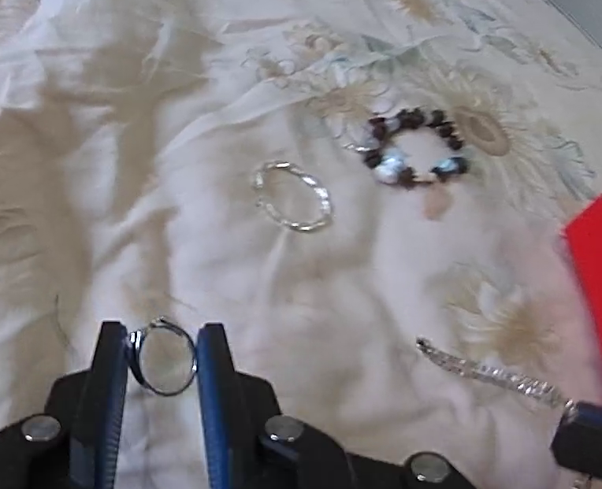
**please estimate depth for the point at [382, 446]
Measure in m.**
0.176m

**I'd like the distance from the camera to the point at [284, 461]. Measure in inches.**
3.0in

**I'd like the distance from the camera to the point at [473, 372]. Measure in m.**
0.209m

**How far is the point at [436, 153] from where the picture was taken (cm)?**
27.2cm

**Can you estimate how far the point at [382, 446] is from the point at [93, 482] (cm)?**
13.2cm

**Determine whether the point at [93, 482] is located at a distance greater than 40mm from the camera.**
yep

